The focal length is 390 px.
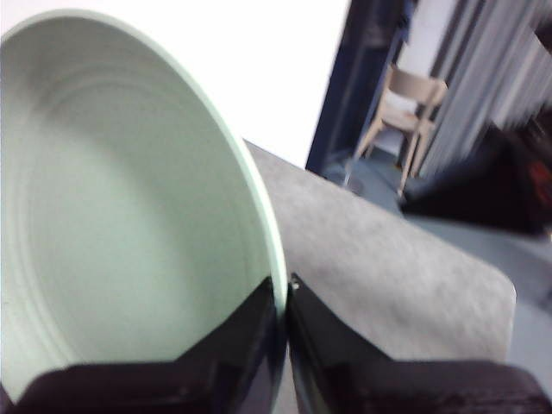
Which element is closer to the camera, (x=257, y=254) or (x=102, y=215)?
(x=257, y=254)

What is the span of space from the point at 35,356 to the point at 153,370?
17.5 cm

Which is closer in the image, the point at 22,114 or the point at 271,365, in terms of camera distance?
the point at 271,365

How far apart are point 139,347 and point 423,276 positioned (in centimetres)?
64.3

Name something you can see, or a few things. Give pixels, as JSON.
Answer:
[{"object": "wooden chair", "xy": [405, 112]}]

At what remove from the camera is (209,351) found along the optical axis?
0.083m

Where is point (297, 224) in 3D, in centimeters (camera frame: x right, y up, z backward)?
(3.0, -3.4, -77.0)

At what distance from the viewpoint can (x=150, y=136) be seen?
154mm

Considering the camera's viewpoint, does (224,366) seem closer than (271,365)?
Yes

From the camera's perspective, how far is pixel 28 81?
0.517 ft

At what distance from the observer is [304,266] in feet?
2.165

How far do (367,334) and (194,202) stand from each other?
0.476 m

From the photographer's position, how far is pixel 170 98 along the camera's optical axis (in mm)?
141

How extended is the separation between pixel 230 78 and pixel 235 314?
105.5 centimetres

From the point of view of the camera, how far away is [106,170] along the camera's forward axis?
0.559ft

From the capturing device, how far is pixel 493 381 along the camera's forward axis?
53 millimetres

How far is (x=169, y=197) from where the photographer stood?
16.1cm

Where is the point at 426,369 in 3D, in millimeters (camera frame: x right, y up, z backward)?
(20, -23, -56)
